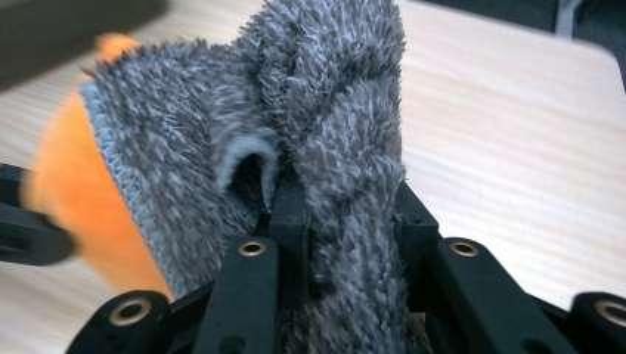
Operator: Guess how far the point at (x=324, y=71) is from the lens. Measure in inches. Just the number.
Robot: 3.3
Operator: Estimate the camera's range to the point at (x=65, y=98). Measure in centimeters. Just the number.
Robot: 26.4
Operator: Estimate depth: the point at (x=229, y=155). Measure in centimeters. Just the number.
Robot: 8.6
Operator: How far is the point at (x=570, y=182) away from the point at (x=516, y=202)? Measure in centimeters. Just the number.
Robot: 5.4
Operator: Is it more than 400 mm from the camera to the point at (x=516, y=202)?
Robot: no
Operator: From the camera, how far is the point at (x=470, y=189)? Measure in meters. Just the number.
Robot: 0.236
